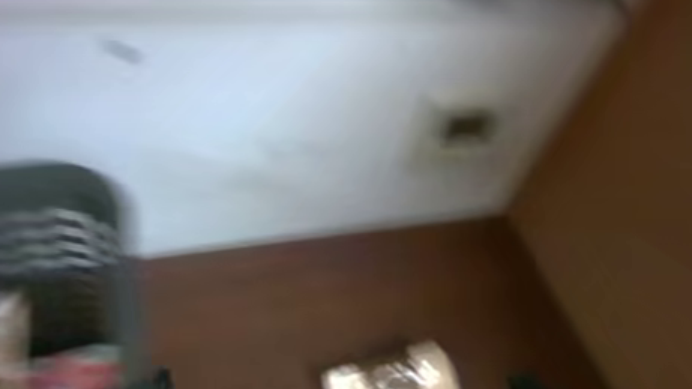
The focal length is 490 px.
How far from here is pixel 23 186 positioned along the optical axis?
407 millimetres

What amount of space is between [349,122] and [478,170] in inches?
10.31

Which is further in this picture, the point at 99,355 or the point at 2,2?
the point at 99,355

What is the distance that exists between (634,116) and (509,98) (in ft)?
0.501

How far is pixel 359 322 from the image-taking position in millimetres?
680

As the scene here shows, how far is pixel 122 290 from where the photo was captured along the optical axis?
0.355 metres

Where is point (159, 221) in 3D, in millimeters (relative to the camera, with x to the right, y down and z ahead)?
(-246, 36, 639)

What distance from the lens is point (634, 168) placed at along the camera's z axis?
625 mm

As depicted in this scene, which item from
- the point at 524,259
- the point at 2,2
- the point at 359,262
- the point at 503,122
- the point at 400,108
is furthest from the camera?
the point at 524,259

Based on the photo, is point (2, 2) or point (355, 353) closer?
point (2, 2)

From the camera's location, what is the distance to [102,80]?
1.523ft

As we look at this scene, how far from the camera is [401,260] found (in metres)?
0.765

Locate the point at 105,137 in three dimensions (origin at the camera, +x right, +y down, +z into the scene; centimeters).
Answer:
(-25.5, -6.0, 51.4)

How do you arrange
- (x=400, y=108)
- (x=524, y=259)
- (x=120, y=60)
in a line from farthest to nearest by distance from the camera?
(x=524, y=259) > (x=400, y=108) > (x=120, y=60)

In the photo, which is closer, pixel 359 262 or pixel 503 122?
pixel 503 122

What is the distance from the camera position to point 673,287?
1.931 ft

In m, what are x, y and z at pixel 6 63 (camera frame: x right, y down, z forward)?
(-0.298, -0.115, 0.425)

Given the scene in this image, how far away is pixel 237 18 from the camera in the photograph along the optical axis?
1.514ft

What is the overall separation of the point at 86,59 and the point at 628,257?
2.224 ft

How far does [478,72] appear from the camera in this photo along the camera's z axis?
0.605m

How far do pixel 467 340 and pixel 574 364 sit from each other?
0.527 feet

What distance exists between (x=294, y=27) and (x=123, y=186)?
27.8 centimetres

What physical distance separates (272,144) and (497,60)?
0.292 meters
